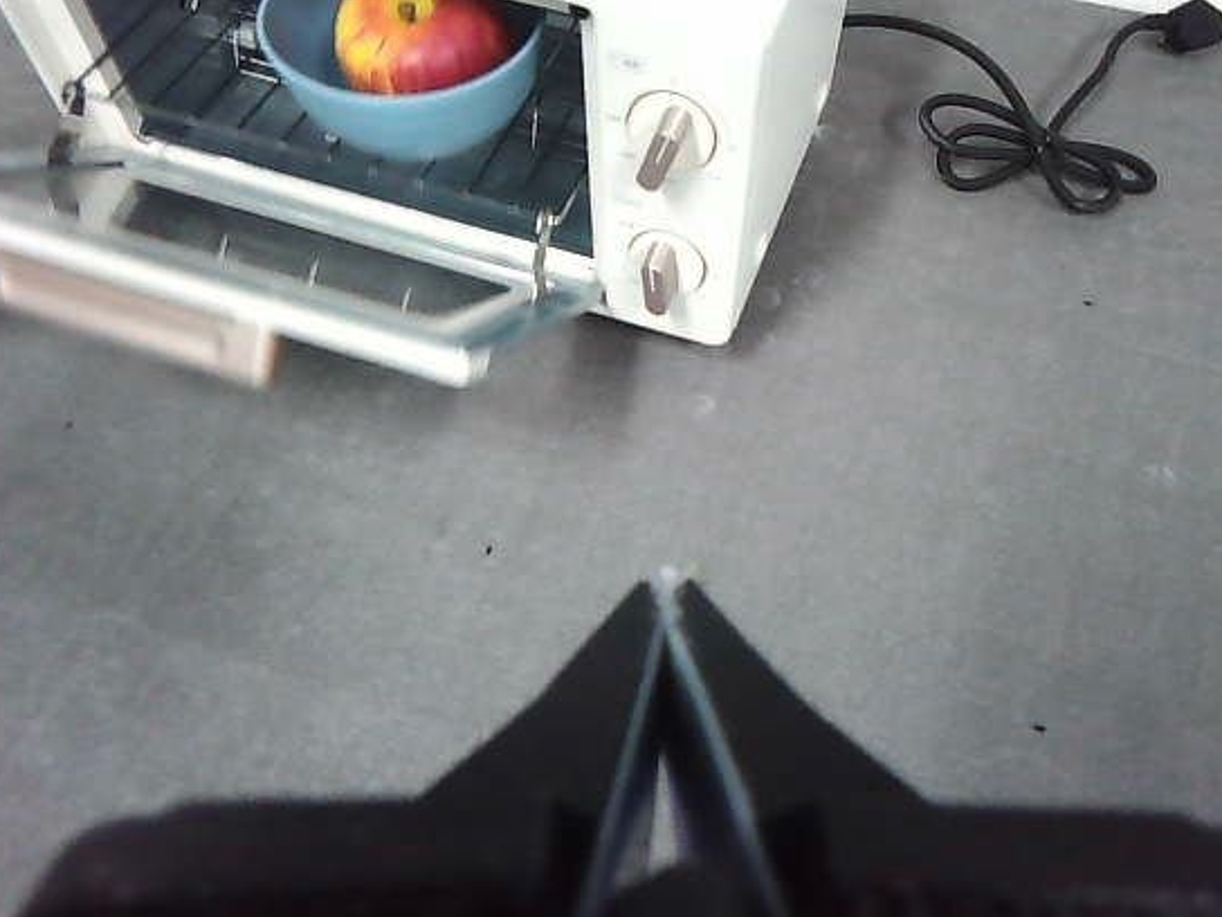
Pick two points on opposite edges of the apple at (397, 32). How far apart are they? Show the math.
Actual size ≈ 7.2 cm
Opposite edges: (335, 32), (506, 32)
Apparent size = 506 − 335 = 171 px
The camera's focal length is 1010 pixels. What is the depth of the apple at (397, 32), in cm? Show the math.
Depth = focal length × actual size / apparent size = 1010 × 7.2 / 171 = 42.5 cm
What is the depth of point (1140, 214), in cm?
60.0
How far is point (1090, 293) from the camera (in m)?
0.564
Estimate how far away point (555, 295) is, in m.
0.491
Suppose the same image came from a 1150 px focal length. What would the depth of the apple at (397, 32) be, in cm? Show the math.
Depth = focal length × actual size / apparent size = 1150 × 7.2 / 171 = 48.4 cm
